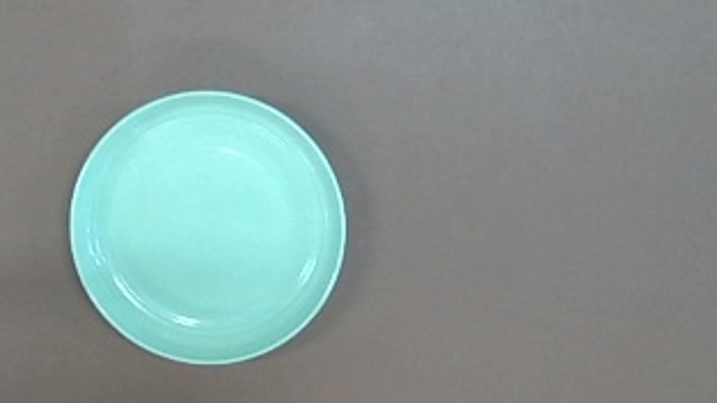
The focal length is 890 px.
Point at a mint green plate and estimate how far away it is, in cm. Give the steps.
Pixel: (209, 204)
Opposite edges: (72, 226), (344, 226)
Apparent size = 344 - 72 = 272 px
True size ≈ 19.7 cm
Depth = focal length · true size / apparent size = 890 · 19.7 / 272 = 64.5 cm
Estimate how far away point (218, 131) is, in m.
0.643
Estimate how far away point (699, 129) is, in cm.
63.7
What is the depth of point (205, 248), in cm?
66.0
